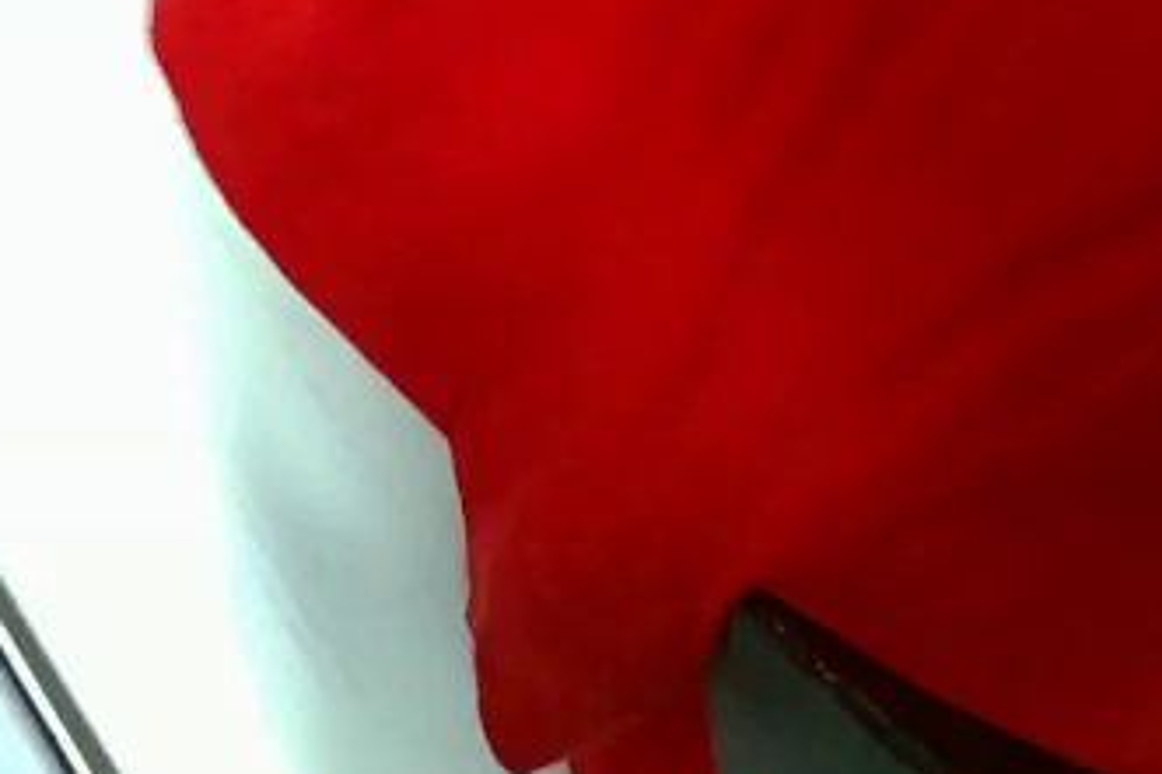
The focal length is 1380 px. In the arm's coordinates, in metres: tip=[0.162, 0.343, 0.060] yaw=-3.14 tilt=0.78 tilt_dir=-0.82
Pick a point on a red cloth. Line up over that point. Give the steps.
Red cloth: pixel (869, 71)
Spot straight below the gripper: (456, 531)
Error right in the picture: about 0.041 m
Error up in the picture: about 0.056 m
Picture right, in the arm's axes = (cos(yaw), sin(yaw)) = (cos(-3.14), sin(-3.14)) = (-1.000, -0.002)
Picture up, in the arm's axes = (-sin(yaw), cos(yaw)) = (0.002, -1.000)
Move = error right * picture right + error up * picture up = 0.041 * (-1.000, -0.002) + 0.056 * (0.002, -1.000) = (-0.041, -0.056) m
Goal = tip + move = (0.162, 0.343) + (-0.041, -0.056) = (0.121, 0.287) m
Length of the move = sqrt((-0.041)^2 + (-0.056)^2) = 0.069 m
Already lined up (within 0.02 m)? 0.069 >= 0.02, so no
